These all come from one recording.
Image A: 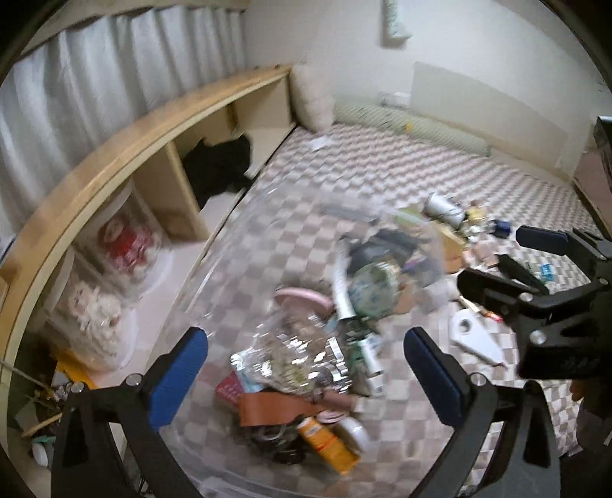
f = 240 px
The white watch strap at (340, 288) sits 38 centimeters from the camera.
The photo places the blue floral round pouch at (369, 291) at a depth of 36 centimeters.
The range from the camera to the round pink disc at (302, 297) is 35 centimeters.
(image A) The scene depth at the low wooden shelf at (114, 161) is 22 centimeters.
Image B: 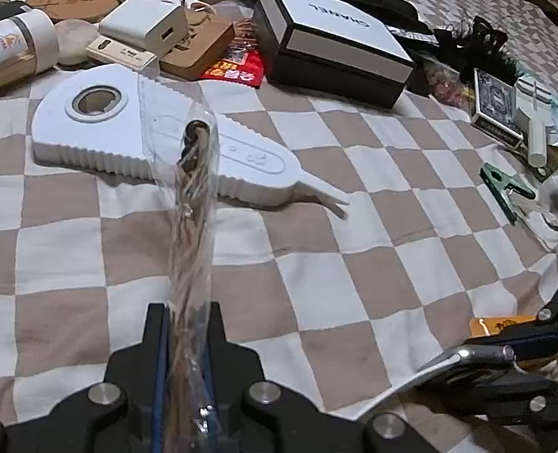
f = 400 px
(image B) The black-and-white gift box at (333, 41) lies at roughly 26 centimeters from the camera.
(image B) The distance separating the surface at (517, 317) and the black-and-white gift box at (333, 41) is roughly 22 centimeters.
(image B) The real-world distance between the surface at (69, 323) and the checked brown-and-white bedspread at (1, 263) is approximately 4 centimeters.
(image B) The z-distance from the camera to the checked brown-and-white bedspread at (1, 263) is 14 centimeters.
